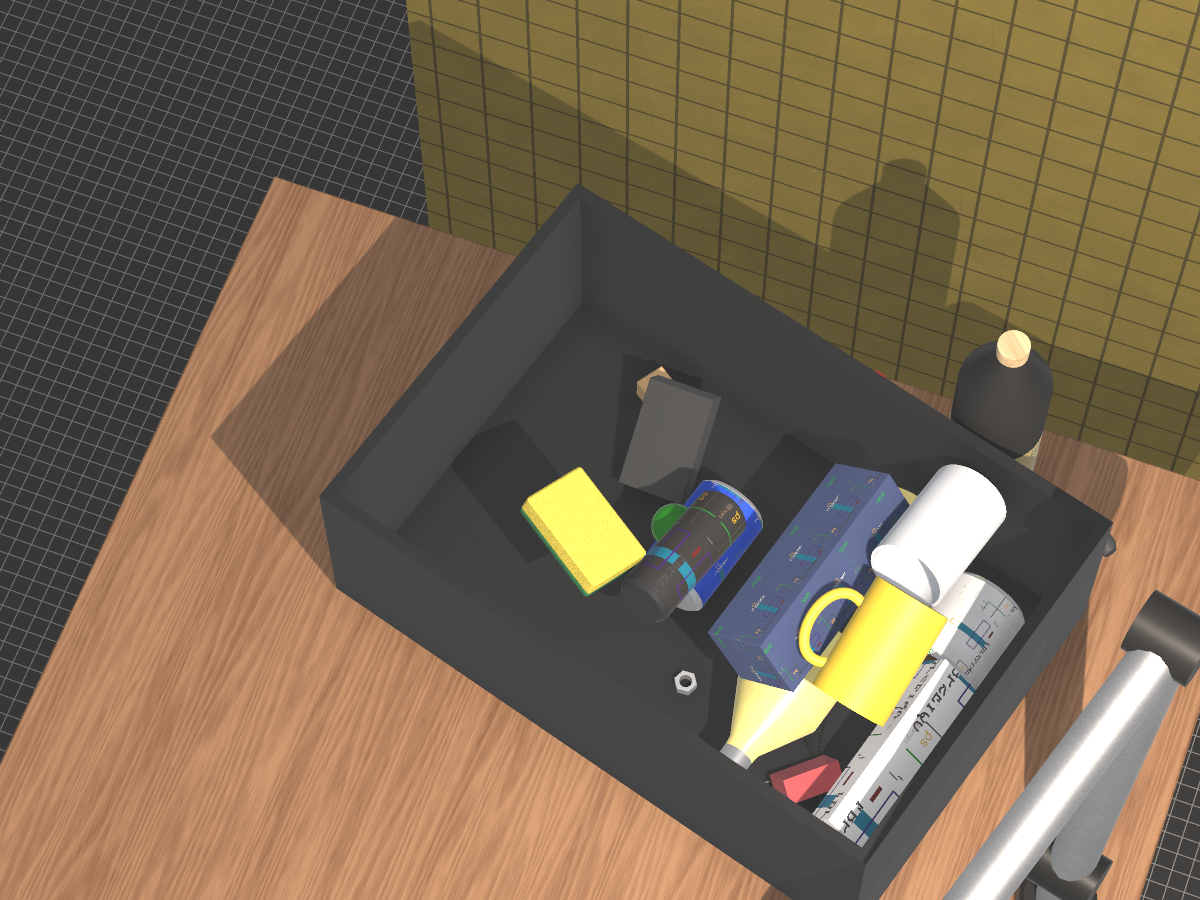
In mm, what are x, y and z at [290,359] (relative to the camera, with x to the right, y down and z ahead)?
(-308, -90, 3550)

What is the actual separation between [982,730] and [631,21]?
96.7cm

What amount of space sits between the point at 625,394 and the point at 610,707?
1.431 ft

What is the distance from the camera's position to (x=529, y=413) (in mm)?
3521

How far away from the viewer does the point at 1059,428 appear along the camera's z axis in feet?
14.16

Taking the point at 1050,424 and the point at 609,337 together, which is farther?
the point at 1050,424

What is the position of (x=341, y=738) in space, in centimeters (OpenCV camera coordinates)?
(-24.5, 27.3, 338.3)

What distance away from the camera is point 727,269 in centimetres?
426.3

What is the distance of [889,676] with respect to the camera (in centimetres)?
318.4

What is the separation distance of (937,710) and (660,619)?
267 millimetres

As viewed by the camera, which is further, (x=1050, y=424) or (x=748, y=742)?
(x=1050, y=424)

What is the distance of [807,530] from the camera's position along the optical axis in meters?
3.28

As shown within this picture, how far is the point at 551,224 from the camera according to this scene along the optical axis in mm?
3363

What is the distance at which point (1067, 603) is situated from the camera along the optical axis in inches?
129.07

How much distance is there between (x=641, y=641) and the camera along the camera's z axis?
341.9 centimetres

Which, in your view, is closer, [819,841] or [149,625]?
[819,841]

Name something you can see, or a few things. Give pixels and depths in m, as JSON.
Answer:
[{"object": "box", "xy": [895, 751], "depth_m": 3.240}, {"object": "block", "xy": [807, 778], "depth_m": 3.313}]

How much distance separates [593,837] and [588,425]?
0.42 meters
